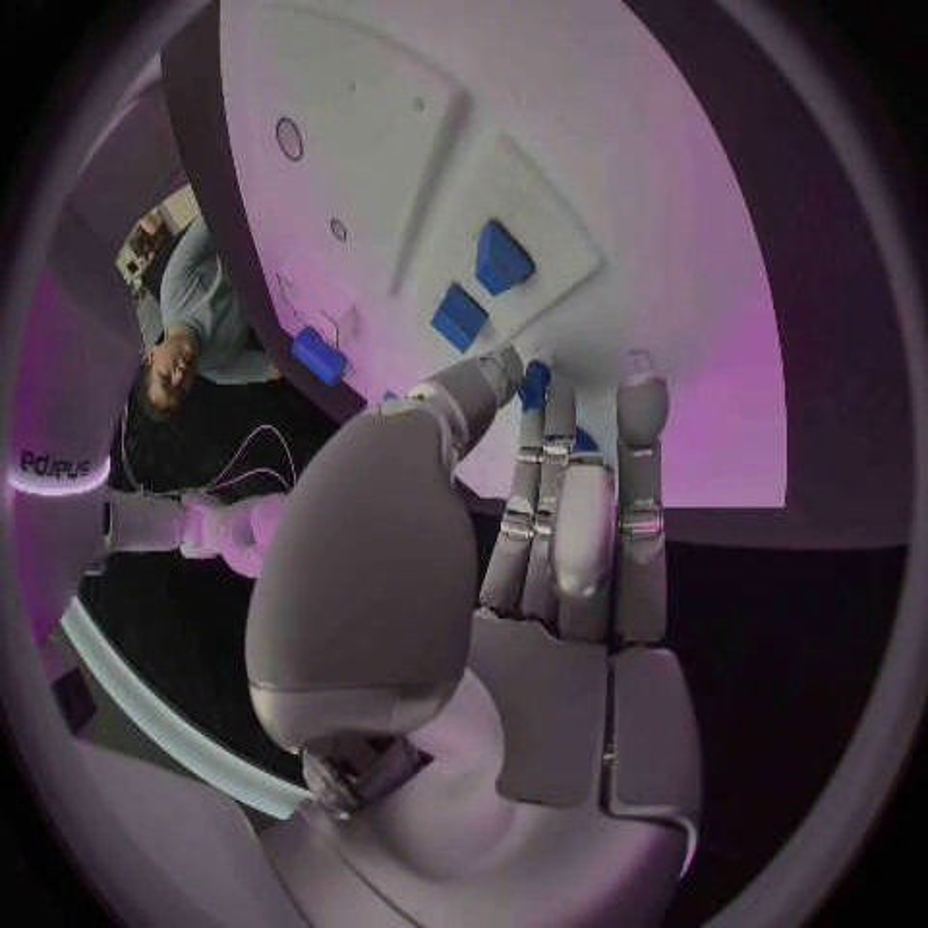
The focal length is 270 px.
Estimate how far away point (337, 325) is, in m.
0.18
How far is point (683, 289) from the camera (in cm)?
6.5
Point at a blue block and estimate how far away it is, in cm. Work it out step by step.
Position in the image: (503, 261)
Endpoints: (479, 241), (518, 284)
Apparent span = √((518 - 479)² + (284 - 241)²) = 58 px
Actual span ≈ 1.9 cm
Distance = focal length · actual span / apparent span = 270 · 1.9 / 58 = 8.8 cm
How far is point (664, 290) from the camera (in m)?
0.07
